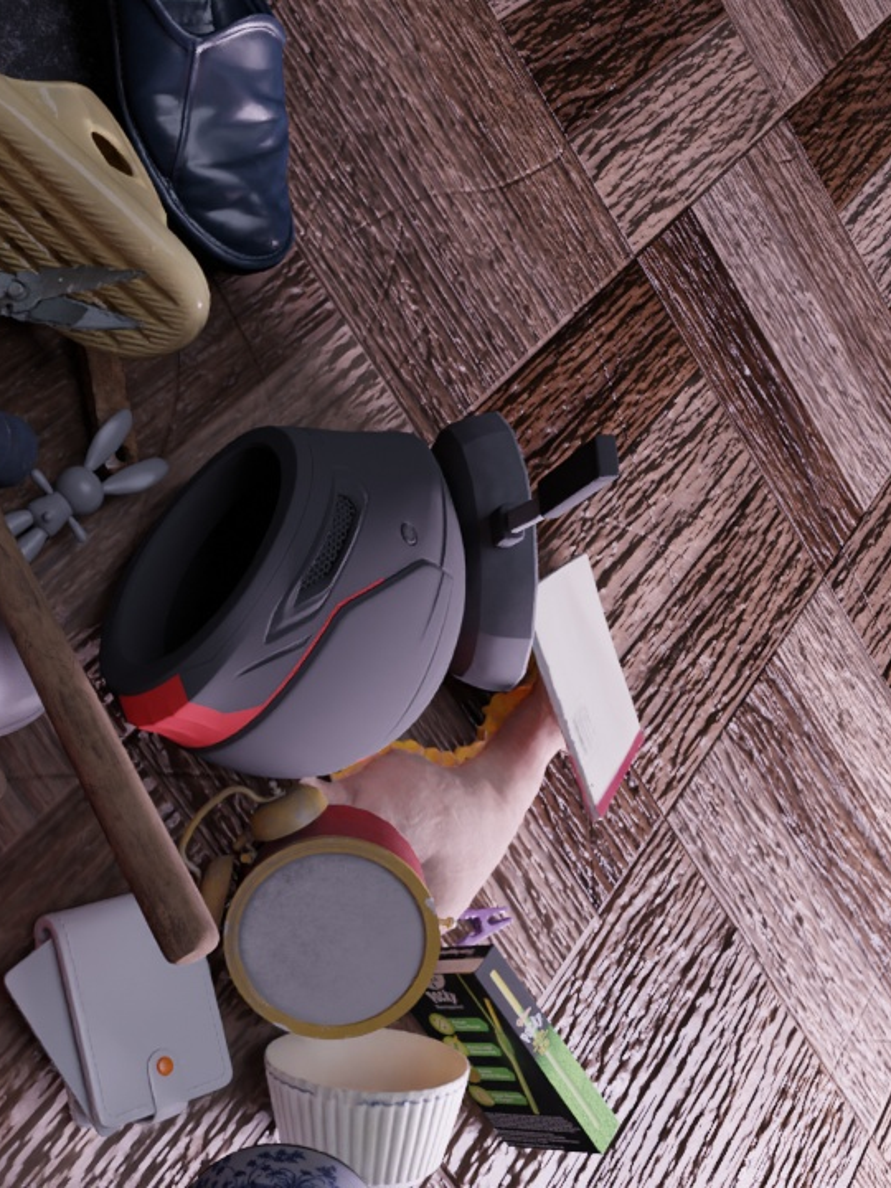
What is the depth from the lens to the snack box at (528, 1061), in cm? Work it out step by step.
Edges: (448, 946), (593, 1153)
Actual size parallel to the image plane ≈ 15.6 cm
Size in pixels = √((593 − 448)² + (1153 − 946)²) = 253 px
Focal length ≈ 1510 px
Depth = focal length × actual size ÷ size in pixels = 1510 × 15.6 ÷ 253 = 93.1 cm
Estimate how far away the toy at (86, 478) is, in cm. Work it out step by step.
Edges: (24, 558), (162, 459)
Actual size parallel to the image plane ≈ 9.6 cm
Size in pixels = √((162 − 24)² + (558 − 459)²) = 170 px
Depth = focal length × actual size ÷ size in pixels = 1510 × 9.6 ÷ 170 = 85.3 cm
